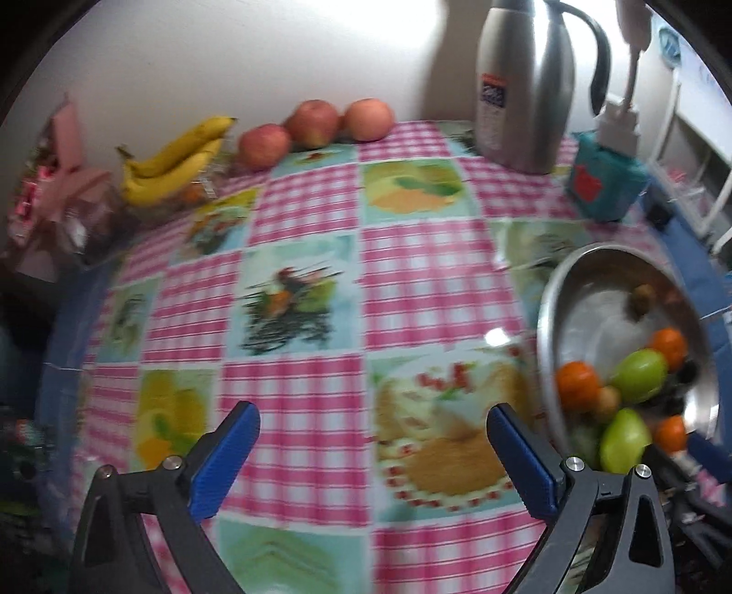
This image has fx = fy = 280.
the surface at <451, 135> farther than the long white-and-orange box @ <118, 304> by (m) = long white-and-orange box not found
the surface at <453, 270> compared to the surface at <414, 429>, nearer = surface at <414, 429>
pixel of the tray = <549, 320>
